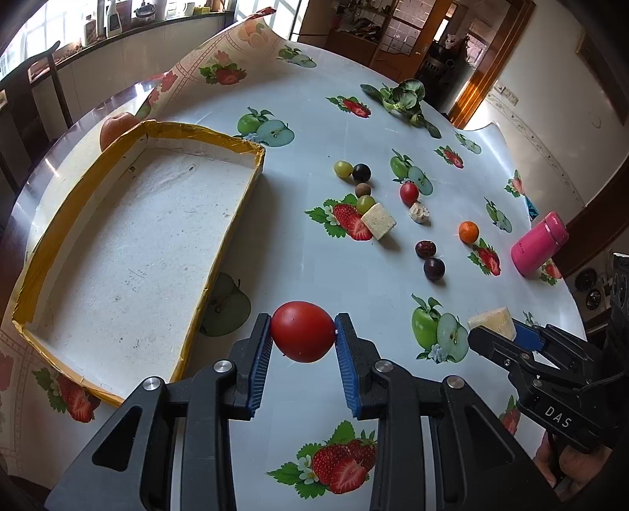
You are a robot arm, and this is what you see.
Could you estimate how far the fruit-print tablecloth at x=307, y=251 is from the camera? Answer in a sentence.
I'd estimate 254mm.
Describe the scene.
A black gripper with blue-lined fingers is positioned around a red tomato on a table covered with a fruit-print cloth. A shallow white box with yellow edges sits on the left, and small fruits and pale chunks are scattered across the table. A second gripper reaches in from the right near a pale block, and a doorway is visible in the background.
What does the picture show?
Two black grippers work over a fruit-print tablecloth with small fruits, pale chunks and a shallow yellow-edged box.
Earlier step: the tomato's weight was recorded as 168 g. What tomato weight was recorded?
The recorded weight was 168 g.
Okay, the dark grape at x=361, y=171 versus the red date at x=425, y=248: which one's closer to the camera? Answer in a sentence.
That's the red date.
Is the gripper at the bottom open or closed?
Open around the tomato
